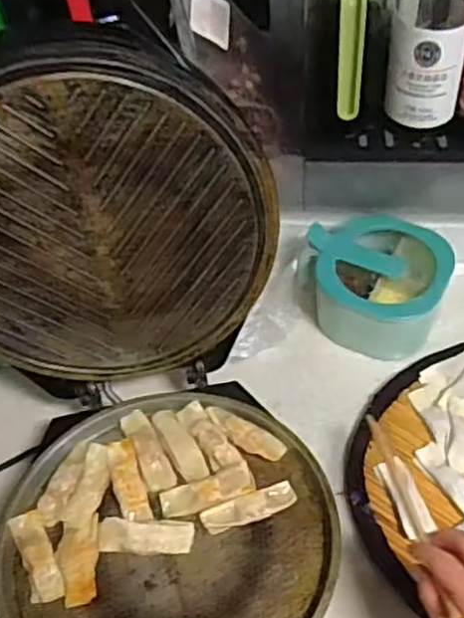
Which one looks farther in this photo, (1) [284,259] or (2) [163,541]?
(1) [284,259]

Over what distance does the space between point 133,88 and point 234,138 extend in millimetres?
82

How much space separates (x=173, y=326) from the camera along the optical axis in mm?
662

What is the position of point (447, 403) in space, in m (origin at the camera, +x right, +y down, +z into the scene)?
(0.223, 0.097, 0.702)

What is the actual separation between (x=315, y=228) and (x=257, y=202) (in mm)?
182

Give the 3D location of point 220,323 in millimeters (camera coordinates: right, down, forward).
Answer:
(-9, 17, 675)

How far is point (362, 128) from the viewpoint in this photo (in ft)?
2.146

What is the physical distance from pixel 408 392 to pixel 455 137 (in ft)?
0.831

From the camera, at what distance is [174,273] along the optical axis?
63.3 cm

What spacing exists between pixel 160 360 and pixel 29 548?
20.7 cm

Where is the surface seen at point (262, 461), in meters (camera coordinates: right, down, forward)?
(0.029, 0.144, 0.652)

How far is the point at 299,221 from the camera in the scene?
33.25 inches

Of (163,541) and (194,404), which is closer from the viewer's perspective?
(163,541)

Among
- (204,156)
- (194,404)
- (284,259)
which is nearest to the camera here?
(204,156)

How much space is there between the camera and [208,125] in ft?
1.849

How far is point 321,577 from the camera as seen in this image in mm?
581

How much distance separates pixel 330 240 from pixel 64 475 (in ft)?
1.193

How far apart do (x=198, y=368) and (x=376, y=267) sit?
224mm

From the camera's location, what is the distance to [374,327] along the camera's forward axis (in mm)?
785

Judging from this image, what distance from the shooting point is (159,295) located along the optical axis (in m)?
0.642

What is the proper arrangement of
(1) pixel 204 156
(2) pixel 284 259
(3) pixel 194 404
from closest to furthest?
1. (1) pixel 204 156
2. (3) pixel 194 404
3. (2) pixel 284 259

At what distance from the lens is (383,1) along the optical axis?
59.6 centimetres
